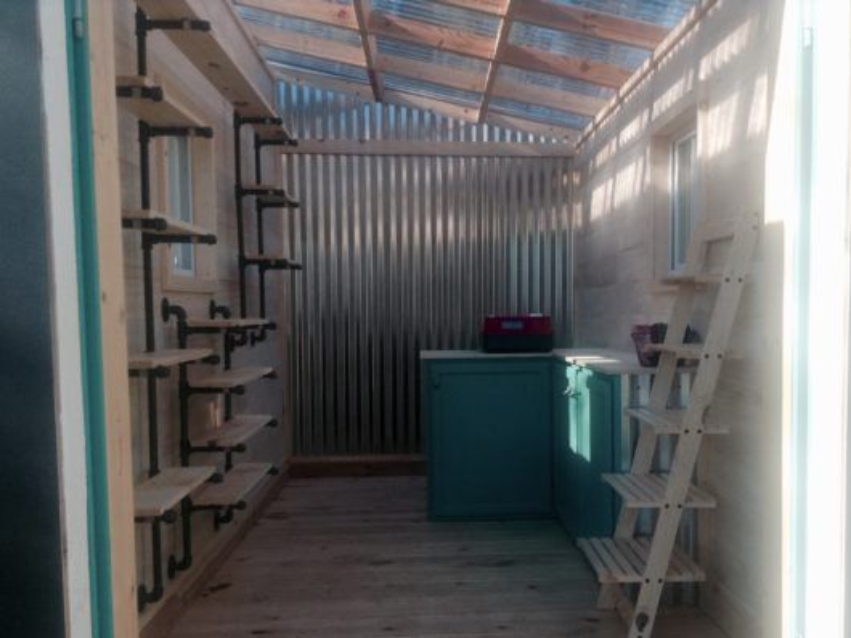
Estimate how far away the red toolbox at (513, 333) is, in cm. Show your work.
Edge pixels: (482, 333), (553, 333)
True size ≈ 39.2 cm
Size in pixels = 553 - 482 = 71 px
Focal length ≈ 910 px
Distance from the camera = focal length × true size / size in pixels = 910 × 39.2 / 71 = 502.4 cm
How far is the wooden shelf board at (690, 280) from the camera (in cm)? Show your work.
Edge pixels: (660, 280), (720, 280)
True size ≈ 21.3 cm
Size in pixels = 720 - 660 = 60 px
Distance from the camera = focal length × true size / size in pixels = 910 × 21.3 / 60 = 323.1 cm
